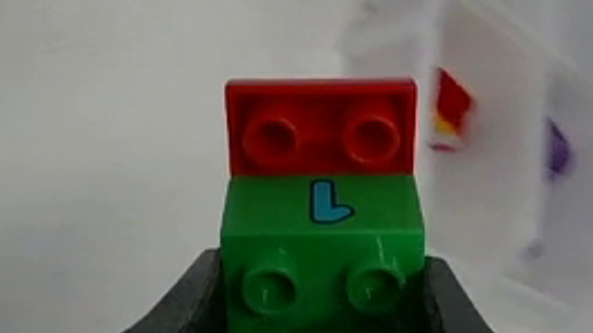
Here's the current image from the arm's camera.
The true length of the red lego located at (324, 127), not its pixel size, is 3.2 cm.
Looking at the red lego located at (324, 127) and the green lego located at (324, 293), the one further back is the red lego.
